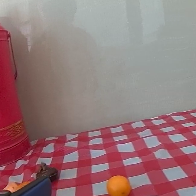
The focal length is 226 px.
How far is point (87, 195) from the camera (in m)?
0.30
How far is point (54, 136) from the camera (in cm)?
58.5
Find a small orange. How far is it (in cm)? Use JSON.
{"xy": [119, 186], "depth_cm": 28.1}
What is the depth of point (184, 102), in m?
0.63
